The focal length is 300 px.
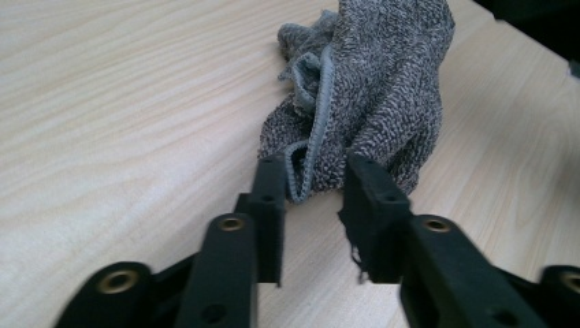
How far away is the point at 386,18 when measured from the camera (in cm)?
13.3

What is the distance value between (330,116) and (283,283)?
3.34 inches

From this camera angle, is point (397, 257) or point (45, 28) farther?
point (45, 28)

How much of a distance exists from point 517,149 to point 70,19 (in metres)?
0.362

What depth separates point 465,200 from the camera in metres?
0.206

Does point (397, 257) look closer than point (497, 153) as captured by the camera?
Yes

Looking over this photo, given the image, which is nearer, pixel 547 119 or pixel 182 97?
pixel 182 97

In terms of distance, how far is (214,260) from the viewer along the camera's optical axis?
0.058 meters

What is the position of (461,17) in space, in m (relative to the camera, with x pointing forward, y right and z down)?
(0.391, 0.228, -0.196)

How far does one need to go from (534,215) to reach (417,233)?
0.215 meters

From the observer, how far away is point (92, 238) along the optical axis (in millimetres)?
131

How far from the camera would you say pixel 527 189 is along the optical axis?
0.231 metres

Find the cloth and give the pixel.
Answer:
(383, 89)

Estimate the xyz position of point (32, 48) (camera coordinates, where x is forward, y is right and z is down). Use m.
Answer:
(0.177, -0.155, -0.070)

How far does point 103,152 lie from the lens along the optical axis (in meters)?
0.154

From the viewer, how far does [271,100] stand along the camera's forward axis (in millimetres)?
207

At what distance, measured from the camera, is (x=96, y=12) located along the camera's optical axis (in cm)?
20.7

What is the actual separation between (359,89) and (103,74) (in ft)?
0.518
